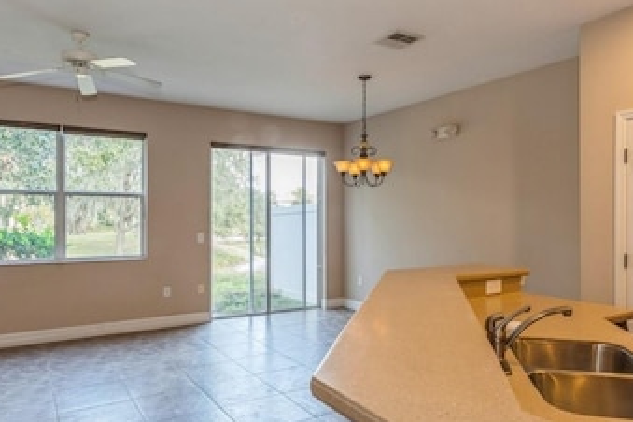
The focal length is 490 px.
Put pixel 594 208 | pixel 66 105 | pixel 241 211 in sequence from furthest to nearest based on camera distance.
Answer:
pixel 241 211, pixel 66 105, pixel 594 208

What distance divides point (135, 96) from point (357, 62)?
2.62 meters

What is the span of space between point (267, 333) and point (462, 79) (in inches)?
134

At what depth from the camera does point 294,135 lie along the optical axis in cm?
680

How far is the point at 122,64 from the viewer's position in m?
3.38

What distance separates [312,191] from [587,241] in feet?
13.8

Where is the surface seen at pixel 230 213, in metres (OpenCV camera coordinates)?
(-1.11, 0.04, 6.33)

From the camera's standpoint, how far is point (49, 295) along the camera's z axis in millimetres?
5120

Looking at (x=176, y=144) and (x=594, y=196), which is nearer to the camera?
(x=594, y=196)

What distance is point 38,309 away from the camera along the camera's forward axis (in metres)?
5.06

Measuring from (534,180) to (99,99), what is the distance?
4.56 meters

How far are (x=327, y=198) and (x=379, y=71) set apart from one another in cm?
276

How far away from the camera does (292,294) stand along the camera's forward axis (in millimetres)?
6989

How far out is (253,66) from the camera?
446 centimetres

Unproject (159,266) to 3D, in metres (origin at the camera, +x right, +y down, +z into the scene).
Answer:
(-1.86, 0.65, 5.76)

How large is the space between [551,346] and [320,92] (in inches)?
156

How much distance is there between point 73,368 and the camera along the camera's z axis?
422 centimetres

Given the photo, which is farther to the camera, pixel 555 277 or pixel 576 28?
pixel 555 277

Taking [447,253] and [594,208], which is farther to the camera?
[447,253]

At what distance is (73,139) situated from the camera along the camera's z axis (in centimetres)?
529

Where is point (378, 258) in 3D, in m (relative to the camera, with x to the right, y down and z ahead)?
(0.82, 0.64, 6.65)

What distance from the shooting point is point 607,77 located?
3.32 metres

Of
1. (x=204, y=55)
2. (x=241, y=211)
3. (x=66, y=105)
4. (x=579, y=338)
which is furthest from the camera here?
(x=241, y=211)
